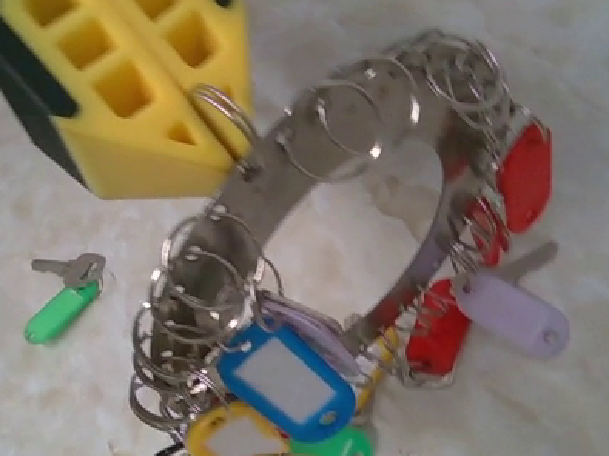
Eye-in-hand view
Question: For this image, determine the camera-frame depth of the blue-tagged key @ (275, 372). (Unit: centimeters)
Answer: Roughly 15.7 cm from the viewpoint.

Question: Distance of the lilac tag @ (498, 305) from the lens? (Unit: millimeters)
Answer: 247 mm, roughly.

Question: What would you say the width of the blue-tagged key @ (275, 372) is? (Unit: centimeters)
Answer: It measures about 2.2 cm.

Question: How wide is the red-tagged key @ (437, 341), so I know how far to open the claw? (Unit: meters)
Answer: Something like 0.020 m.

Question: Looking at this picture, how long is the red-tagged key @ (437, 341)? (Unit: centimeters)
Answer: It's about 3.7 cm long.

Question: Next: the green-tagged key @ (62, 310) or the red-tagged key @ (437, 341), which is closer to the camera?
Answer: The red-tagged key, I think.

